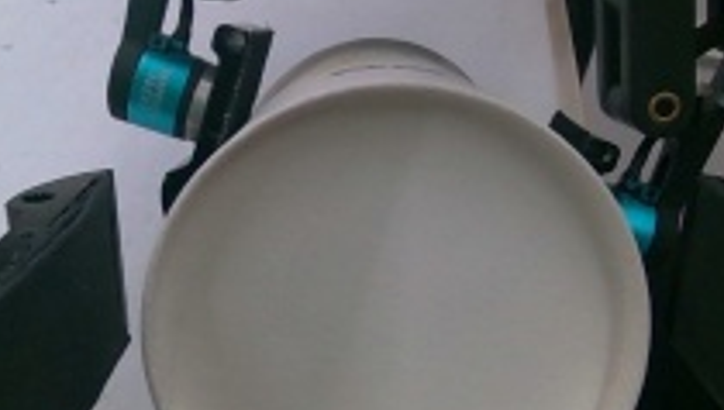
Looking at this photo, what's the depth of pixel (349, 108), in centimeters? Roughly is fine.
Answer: 8 centimeters
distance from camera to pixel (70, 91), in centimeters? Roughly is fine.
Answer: 26 centimeters
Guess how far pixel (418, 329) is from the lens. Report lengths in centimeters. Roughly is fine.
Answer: 8 centimeters
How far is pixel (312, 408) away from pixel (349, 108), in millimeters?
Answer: 34 millimeters
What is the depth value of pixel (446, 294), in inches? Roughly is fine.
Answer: 3 inches
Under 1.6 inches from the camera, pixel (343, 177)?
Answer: No
